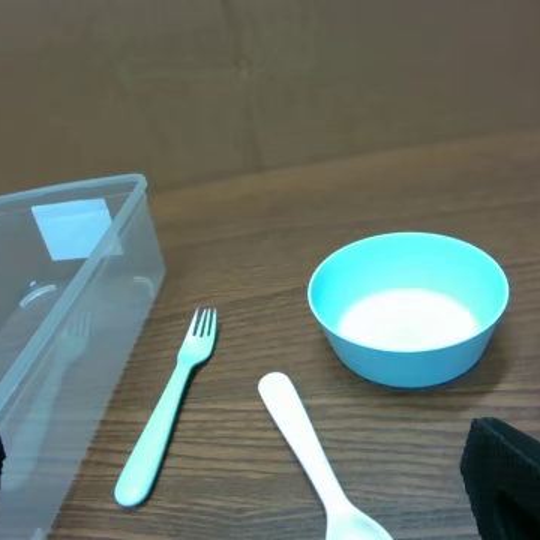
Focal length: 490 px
Input: If someone blew on the container at 14,306 from the side facing the middle of the photo, which way would it drift in the image, right or left?
Output: left
Input: If the frame stays fixed, which way must the picture move to put the container at 14,306 in the centre, right or left?
Output: right
Input: Which side of the teal bowl at 407,293 do I nudge, right or left, so it ends up closer to the middle of the image?
Output: right
Input: Suppose someone pokes the teal bowl at 407,293 so it slides right in the picture; does it go away from the centre or toward the centre of the frame?
Output: away from the centre
